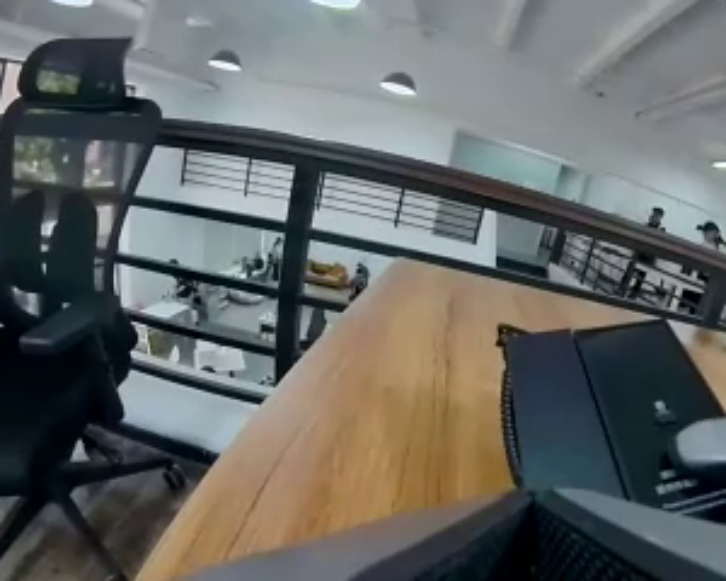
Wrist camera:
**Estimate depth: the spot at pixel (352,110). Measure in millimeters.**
The depth is 5441 millimeters.

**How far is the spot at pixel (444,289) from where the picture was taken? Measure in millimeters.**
It's 677 millimeters away.

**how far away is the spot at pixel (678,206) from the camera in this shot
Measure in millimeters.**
Maybe 4426 millimeters.

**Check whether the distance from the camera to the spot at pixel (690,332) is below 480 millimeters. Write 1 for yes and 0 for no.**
0

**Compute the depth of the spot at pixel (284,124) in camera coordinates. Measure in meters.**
Estimated at 5.643 meters.

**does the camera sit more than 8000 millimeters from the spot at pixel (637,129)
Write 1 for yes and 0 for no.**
0

